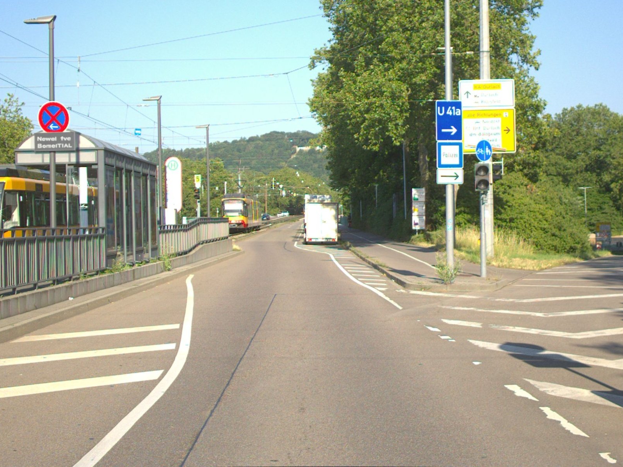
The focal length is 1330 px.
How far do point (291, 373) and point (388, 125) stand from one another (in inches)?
1821

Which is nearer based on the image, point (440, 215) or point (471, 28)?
point (471, 28)

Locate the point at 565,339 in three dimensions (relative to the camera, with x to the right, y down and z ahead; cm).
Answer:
(358, 149, 1878)

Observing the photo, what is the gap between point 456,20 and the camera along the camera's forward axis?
60.7 metres

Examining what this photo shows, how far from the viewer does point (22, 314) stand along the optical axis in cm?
1872

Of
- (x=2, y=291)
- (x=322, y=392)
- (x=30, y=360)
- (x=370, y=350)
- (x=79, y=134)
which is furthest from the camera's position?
(x=79, y=134)

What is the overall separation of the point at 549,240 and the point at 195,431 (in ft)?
210

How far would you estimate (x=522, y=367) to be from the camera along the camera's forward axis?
15159 millimetres

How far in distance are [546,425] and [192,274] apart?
94.9 ft

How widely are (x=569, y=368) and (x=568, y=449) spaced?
5.60 meters

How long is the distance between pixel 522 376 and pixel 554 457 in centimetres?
507

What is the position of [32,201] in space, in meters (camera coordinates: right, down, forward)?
(-9.91, -1.14, 47.48)

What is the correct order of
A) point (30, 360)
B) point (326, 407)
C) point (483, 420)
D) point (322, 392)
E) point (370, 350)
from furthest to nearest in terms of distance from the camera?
point (370, 350) > point (30, 360) > point (322, 392) > point (326, 407) > point (483, 420)

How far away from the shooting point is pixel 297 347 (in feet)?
57.6

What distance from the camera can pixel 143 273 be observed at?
31.2 meters

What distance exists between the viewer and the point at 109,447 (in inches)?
377

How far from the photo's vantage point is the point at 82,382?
13.6 meters

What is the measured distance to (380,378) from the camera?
1406 centimetres

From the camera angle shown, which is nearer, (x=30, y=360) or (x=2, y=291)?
(x=30, y=360)

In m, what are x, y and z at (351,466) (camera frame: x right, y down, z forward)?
(0.27, 1.52, 8.77)

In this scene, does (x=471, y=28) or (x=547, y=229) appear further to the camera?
(x=547, y=229)

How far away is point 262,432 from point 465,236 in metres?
53.5

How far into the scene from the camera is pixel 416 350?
1706 cm
